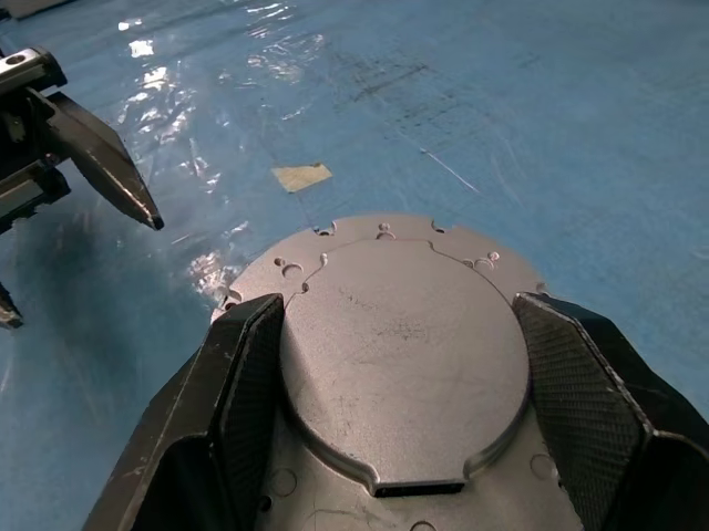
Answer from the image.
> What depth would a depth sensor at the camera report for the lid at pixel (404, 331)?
93 mm
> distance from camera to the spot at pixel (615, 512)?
63 mm
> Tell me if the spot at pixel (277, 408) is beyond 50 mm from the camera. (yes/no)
Yes
